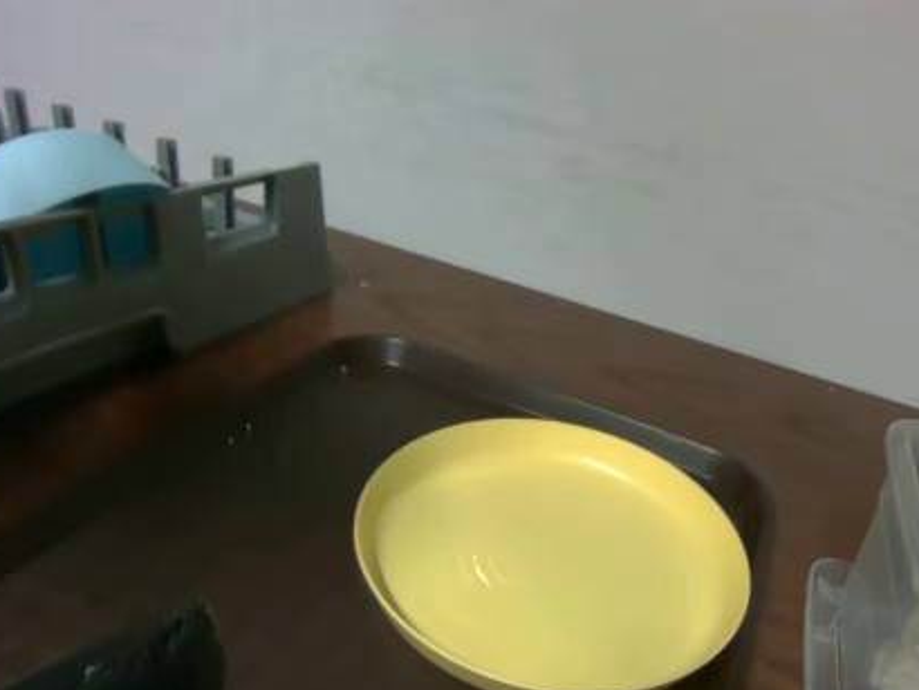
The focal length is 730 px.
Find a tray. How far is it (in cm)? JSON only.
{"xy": [216, 523], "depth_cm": 33.4}
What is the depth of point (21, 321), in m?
0.357
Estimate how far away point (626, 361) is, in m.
0.562
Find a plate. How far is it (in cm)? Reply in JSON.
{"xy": [550, 549], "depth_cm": 35.6}
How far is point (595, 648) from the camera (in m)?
0.309
